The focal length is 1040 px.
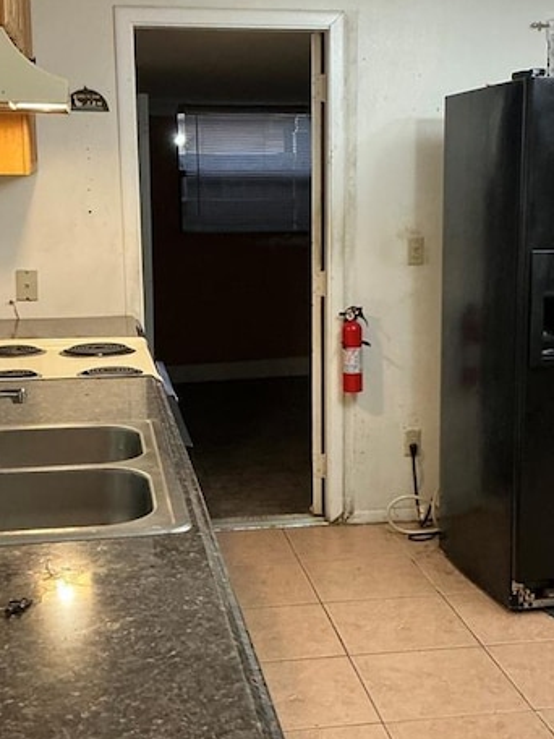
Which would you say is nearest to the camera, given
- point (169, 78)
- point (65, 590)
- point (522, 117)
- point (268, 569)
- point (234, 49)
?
point (65, 590)

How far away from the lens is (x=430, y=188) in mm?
4148

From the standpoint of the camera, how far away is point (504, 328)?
3.41 meters

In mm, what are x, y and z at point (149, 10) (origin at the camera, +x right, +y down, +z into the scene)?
(-468, -1324, 3871)

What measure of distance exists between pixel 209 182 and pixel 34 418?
5.32 meters

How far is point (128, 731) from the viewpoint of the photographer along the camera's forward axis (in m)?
1.02

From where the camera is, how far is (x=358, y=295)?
13.7 ft

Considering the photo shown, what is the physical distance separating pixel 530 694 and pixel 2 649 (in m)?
2.05

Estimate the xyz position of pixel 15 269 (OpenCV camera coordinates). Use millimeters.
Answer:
(-983, -375, 3959)

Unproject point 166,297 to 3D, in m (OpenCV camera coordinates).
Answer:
(-0.80, -0.52, 7.57)

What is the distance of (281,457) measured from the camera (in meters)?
5.50

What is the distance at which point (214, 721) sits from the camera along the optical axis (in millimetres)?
1037

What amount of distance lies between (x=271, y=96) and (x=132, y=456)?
5626 millimetres

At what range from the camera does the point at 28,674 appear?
1.14 metres

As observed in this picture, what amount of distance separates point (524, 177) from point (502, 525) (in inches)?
45.2

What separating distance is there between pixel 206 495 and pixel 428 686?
6.56ft

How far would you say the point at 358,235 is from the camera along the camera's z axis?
163 inches

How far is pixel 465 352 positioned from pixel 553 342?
0.48m

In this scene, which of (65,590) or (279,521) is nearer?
(65,590)

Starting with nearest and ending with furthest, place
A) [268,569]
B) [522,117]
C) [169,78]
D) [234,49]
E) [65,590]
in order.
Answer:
[65,590], [522,117], [268,569], [234,49], [169,78]

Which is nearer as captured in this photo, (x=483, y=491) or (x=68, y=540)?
(x=68, y=540)

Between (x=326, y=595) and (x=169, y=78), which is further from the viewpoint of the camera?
(x=169, y=78)

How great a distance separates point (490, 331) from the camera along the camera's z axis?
11.6ft
